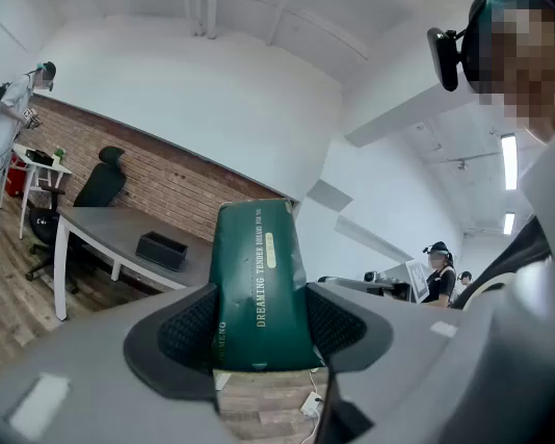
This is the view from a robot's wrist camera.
What's the distance from my viewpoint to the spot at <377, 200>? Round it. Tell me briefly. It's 168 centimeters away.
closer to camera: the spot at <158, 276> or the spot at <199, 81>? Tell me briefly. The spot at <158, 276> is closer to the camera.
How far away does the spot at <272, 207> sit from the point where this was shot? Round it. Tell me briefly. Around 11 centimeters.
Need depth of the spot at <238, 83> from the camera. Round it. Tell me briefly. I'd say 112 centimeters.
